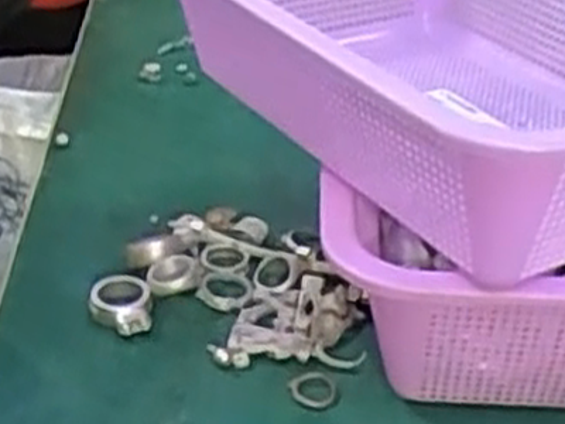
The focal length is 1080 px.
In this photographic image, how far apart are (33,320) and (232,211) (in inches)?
4.65

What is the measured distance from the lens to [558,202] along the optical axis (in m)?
0.333

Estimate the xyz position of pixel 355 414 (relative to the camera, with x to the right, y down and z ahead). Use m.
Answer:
(0.030, 0.082, 0.437)

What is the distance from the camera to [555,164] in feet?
1.012

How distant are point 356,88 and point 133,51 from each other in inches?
15.60

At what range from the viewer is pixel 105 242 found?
518 millimetres

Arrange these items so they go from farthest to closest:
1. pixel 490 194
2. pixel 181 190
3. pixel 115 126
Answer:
pixel 115 126
pixel 181 190
pixel 490 194

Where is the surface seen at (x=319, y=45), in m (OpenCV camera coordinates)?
(0.012, -0.054, 0.351)

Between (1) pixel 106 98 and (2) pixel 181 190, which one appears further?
(1) pixel 106 98

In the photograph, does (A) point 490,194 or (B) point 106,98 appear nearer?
(A) point 490,194

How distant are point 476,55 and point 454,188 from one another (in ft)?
0.704

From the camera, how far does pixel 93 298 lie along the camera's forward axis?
476 mm

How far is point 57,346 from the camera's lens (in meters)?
0.456

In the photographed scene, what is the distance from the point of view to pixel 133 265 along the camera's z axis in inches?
19.39

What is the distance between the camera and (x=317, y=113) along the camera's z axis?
39.7 centimetres

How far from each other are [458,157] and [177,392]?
18.1 centimetres

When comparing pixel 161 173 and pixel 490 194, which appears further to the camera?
pixel 161 173

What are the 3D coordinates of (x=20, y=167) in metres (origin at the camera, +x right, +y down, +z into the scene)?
(-0.197, -0.034, 0.834)

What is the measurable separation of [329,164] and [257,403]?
0.330 ft

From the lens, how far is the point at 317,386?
441mm

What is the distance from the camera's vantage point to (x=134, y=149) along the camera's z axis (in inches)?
24.13

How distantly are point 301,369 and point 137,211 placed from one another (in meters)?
0.148

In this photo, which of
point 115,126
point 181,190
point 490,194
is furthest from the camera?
point 115,126
